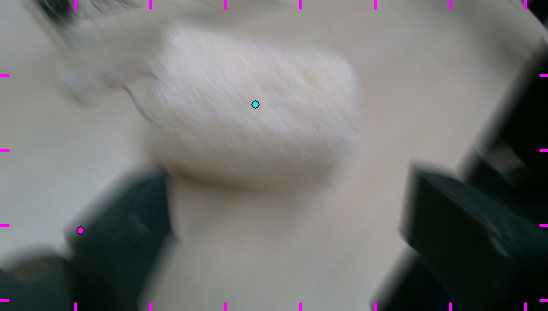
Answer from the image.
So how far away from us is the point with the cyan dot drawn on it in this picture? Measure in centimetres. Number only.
12.7
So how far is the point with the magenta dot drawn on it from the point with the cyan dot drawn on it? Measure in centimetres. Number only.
7.9
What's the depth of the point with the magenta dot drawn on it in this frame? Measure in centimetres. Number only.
6.3
